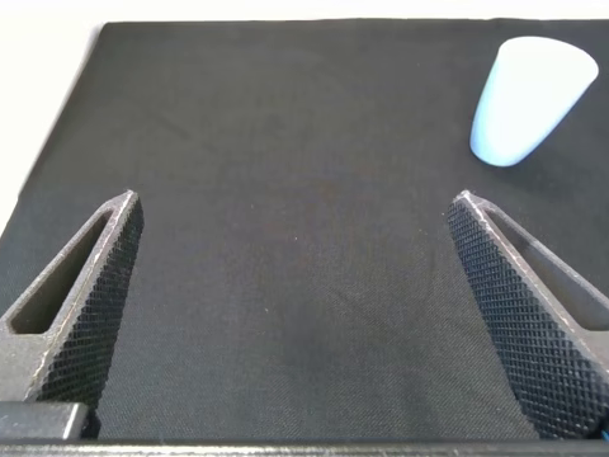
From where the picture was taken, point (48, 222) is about 0.343 metres away.
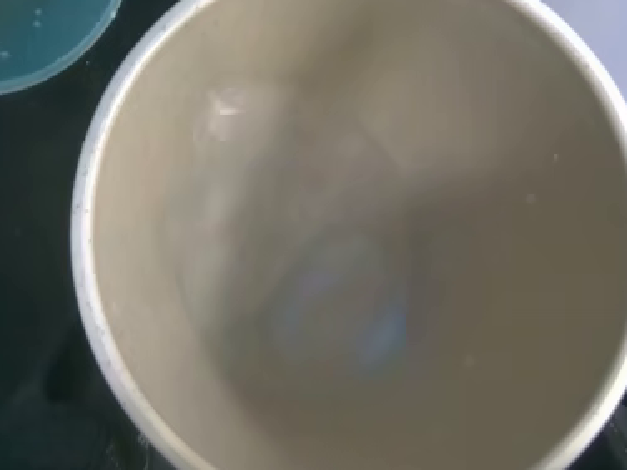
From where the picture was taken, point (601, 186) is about 0.080 metres away.
